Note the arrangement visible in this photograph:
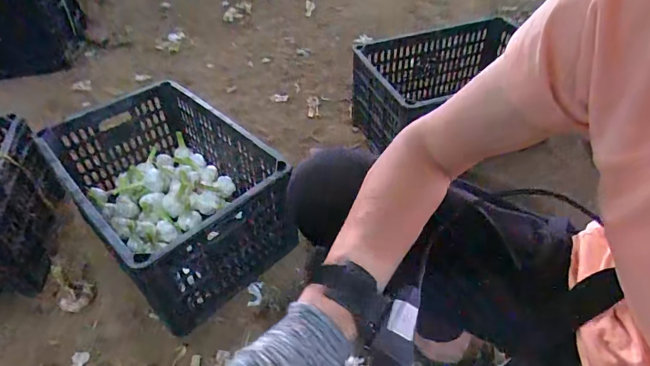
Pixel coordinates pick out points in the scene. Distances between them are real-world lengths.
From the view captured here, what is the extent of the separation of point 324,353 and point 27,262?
698mm

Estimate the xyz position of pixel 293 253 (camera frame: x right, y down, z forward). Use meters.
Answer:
(-0.063, 0.142, 0.785)

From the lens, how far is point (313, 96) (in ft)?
3.713

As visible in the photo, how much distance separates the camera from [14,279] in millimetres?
694

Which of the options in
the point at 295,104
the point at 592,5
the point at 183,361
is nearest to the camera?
the point at 592,5

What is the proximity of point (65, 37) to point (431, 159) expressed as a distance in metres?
1.335

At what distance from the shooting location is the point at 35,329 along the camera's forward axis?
70.0 cm

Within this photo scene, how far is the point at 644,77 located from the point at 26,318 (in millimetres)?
914

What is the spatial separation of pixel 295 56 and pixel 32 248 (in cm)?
85.9

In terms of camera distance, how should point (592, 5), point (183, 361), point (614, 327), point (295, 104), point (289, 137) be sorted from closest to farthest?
point (592, 5) < point (614, 327) < point (183, 361) < point (289, 137) < point (295, 104)

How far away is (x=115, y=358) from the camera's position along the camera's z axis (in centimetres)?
67.9

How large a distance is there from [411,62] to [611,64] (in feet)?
2.892

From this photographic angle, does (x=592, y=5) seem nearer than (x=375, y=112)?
Yes

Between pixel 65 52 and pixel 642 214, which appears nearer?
pixel 642 214

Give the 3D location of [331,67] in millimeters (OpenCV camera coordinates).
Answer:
(22, -381, 1281)

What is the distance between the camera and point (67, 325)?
2.349ft

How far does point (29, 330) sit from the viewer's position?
2.286 feet

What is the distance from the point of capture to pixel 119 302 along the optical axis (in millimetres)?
742

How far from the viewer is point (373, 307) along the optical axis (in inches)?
12.06

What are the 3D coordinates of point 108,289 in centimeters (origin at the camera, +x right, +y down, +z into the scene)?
(-42.0, 20.6, 75.4)

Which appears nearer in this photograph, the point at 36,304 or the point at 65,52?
the point at 36,304

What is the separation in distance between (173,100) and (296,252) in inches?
16.79

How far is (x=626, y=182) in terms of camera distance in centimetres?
23.6
